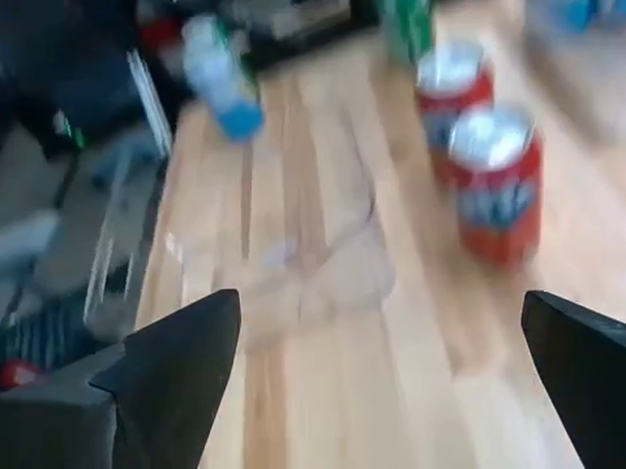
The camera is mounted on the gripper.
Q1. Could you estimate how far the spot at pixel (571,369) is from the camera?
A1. 8.3 cm

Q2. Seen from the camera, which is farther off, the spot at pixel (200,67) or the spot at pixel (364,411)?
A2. The spot at pixel (200,67)

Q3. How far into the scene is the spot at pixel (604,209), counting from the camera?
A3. 34.2 cm

